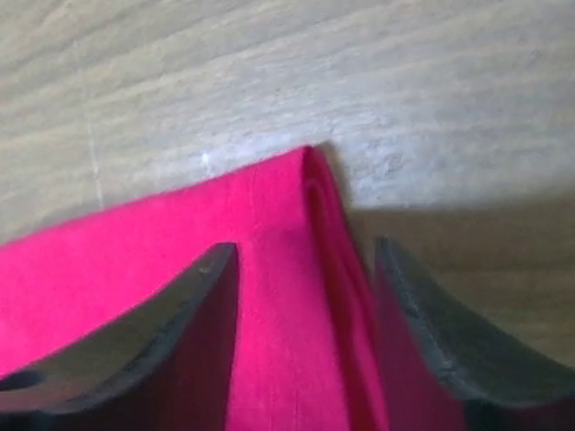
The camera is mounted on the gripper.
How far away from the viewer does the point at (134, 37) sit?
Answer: 7.6 inches from the camera.
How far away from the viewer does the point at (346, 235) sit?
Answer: 6.5 inches from the camera.
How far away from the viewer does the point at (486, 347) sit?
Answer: 3.3 inches from the camera.
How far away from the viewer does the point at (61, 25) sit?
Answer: 8.1 inches from the camera.
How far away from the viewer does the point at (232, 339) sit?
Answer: 5.4 inches from the camera.
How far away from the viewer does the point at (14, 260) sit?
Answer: 8.8 inches from the camera.
